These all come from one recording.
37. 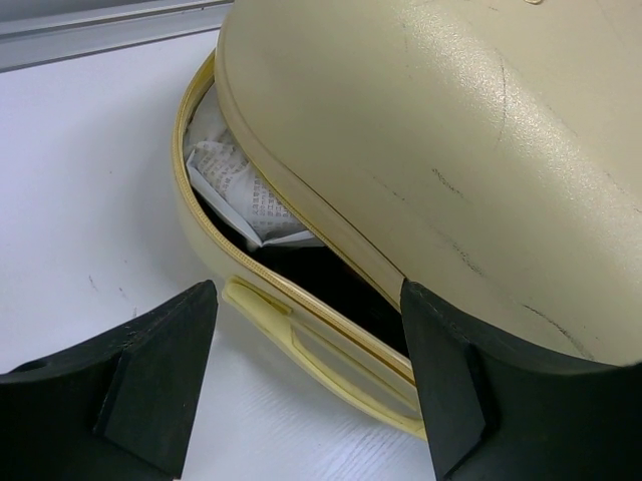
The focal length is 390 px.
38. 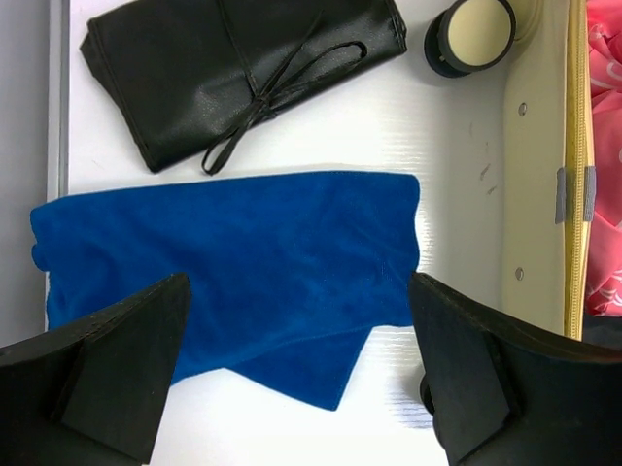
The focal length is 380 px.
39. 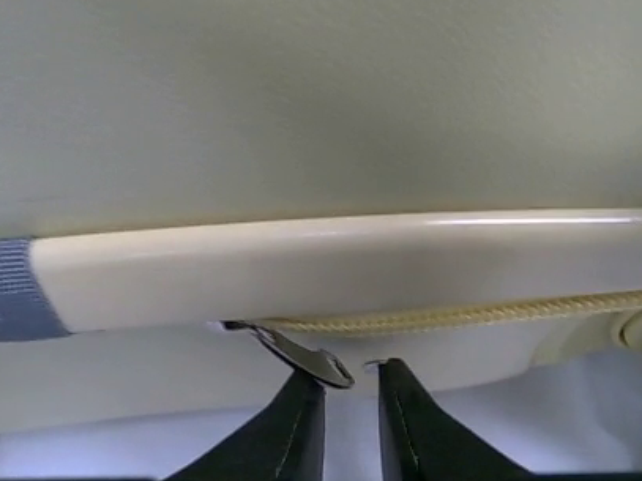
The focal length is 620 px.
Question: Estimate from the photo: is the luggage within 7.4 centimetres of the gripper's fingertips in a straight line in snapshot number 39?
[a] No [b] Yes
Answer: [a] No

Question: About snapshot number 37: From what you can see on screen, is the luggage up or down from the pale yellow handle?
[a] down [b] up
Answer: [b] up

